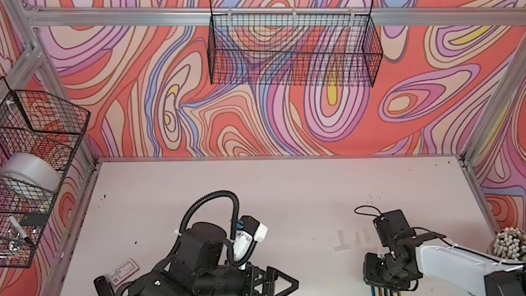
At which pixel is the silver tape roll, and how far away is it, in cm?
(35, 178), 73.9 cm
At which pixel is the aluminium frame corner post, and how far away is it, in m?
(89, 155), 1.223 m
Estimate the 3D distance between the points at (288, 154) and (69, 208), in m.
0.674
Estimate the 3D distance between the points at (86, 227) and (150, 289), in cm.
60.9
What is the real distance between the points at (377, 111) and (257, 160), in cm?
39.0
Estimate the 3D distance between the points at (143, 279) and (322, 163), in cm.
79.3
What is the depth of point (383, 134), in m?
1.207
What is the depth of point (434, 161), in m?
1.256
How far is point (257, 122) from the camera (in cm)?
117.3
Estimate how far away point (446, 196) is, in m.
1.138
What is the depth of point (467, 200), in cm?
114.6
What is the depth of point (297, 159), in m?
1.258
